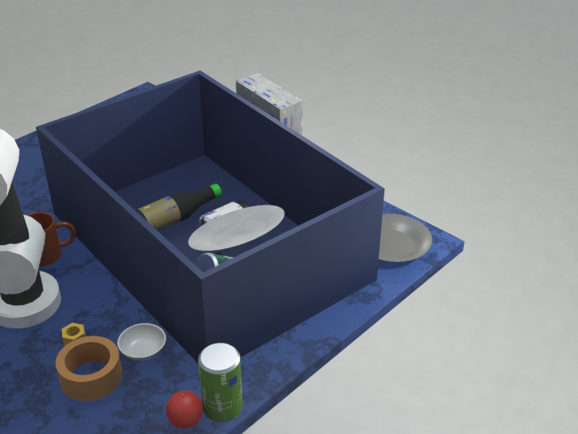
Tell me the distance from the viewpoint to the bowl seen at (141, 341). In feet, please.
Approximately 4.9 ft.
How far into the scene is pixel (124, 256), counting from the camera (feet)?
Approximately 5.1 ft.
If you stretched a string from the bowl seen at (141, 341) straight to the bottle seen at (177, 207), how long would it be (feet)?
Approximately 1.1 ft.
